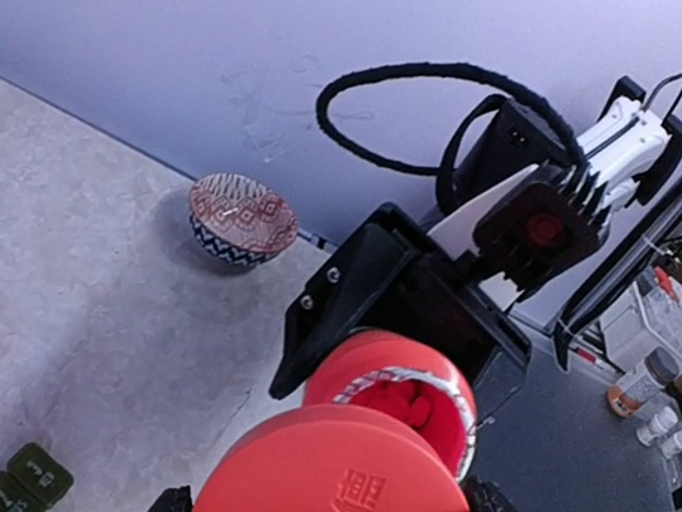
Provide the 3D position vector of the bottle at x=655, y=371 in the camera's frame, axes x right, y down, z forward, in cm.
[45.5, 16.2, 60.5]
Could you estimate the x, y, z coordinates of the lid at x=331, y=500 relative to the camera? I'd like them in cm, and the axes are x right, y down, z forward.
[0.2, 4.1, 8.1]
